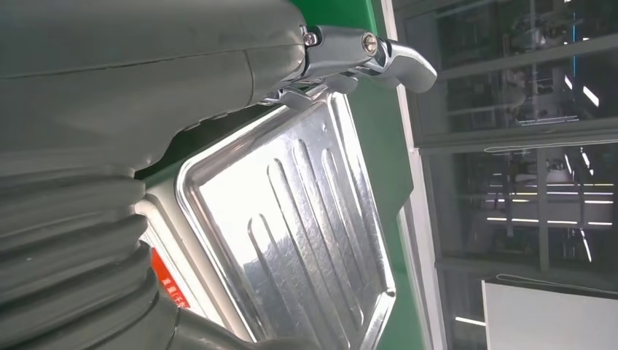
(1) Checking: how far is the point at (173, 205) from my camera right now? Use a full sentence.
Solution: Along the camera's viewing axis, the point at (173, 205) is 17.1 centimeters out.
